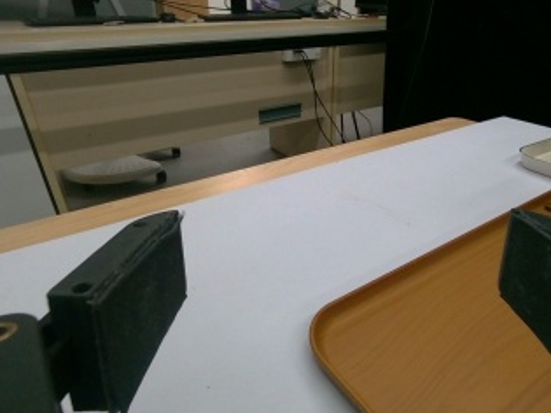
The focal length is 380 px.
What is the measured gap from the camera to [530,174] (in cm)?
44.9

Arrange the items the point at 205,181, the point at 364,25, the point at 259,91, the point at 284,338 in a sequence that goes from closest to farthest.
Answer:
the point at 284,338
the point at 205,181
the point at 364,25
the point at 259,91

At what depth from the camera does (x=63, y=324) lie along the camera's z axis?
6.4 centimetres

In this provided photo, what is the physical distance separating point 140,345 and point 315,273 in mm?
234

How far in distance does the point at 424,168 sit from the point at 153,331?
1.503 feet

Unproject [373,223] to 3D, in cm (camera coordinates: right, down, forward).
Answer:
(9.6, 1.6, 36.6)

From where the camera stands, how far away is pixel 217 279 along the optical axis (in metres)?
0.303

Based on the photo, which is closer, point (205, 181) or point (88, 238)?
point (88, 238)

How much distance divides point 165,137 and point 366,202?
115.8cm

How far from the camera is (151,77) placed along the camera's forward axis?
1304mm

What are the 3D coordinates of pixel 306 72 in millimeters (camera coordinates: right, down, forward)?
(133, -557, 1574)

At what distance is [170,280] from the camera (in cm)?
9.0

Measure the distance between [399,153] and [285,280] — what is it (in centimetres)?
31.8

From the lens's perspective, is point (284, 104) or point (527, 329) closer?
point (527, 329)

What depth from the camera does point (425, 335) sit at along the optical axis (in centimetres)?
23.7

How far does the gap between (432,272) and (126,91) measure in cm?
124.9

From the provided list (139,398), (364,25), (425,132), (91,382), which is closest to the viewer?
(91,382)

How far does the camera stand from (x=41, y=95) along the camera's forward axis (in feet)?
3.863

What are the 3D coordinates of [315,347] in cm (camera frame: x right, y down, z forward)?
(2.4, 8.3, 22.1)

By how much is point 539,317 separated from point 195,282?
254 mm

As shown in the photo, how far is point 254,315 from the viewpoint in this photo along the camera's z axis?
10.43 inches

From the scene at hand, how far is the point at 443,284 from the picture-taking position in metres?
0.278

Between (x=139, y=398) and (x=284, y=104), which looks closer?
(x=139, y=398)
